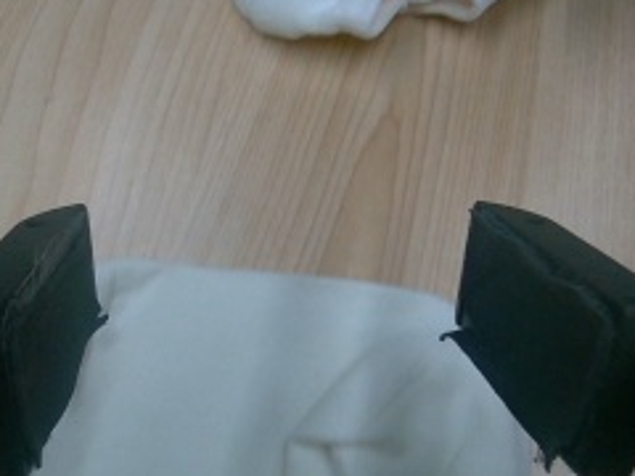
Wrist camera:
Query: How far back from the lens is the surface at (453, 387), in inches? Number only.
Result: 5.2
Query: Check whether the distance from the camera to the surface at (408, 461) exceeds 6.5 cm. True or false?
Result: True.
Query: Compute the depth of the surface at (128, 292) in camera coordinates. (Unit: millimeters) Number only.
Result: 150
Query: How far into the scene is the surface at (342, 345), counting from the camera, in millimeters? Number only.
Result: 139
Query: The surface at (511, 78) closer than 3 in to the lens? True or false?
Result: False.
